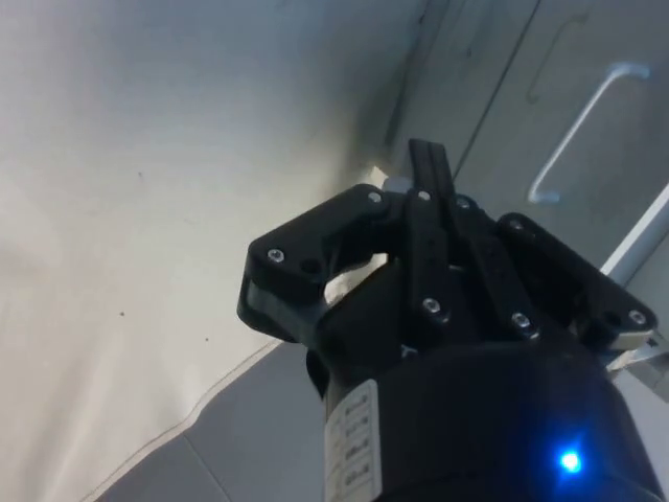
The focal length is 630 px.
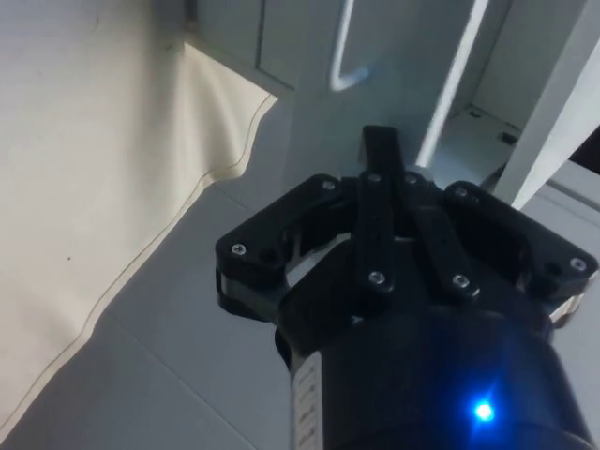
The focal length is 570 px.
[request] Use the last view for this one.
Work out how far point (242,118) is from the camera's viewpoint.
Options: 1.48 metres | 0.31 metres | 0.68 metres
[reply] 0.68 metres
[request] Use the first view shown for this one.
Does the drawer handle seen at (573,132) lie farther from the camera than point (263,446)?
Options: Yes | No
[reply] No
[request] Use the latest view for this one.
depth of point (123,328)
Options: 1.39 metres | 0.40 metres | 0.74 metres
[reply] 1.39 metres
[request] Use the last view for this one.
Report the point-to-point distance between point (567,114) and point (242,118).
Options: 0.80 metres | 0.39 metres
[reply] 0.39 metres
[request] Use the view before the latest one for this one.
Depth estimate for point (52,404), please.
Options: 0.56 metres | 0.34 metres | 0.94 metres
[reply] 0.56 metres
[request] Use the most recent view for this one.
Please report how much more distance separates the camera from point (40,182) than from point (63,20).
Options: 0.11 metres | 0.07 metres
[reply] 0.07 metres
